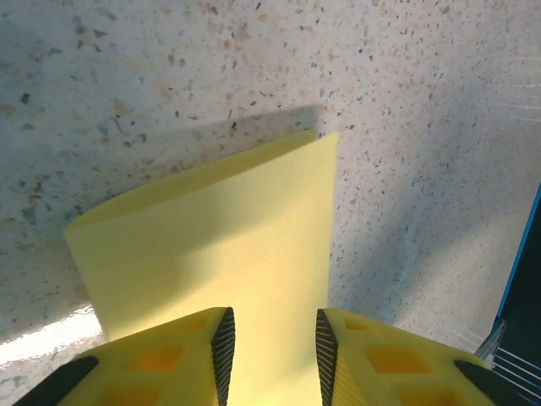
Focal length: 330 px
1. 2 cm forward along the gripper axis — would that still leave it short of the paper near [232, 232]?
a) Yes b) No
a)
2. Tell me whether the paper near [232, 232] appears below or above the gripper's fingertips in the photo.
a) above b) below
a)
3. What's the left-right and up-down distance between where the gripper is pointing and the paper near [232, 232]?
1.6 cm to the left; 0.8 cm up.
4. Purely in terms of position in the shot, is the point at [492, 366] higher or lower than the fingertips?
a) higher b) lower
b)
